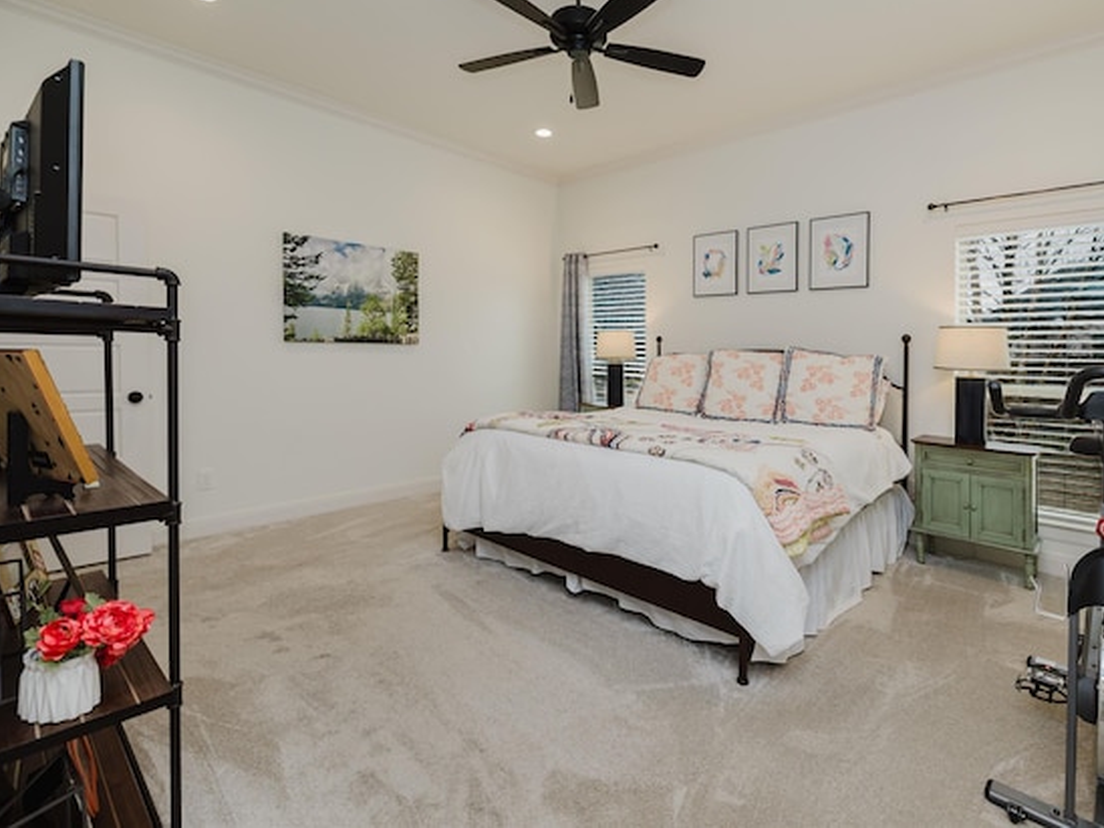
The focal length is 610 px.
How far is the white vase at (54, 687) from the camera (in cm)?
101.1
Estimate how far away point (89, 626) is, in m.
1.071
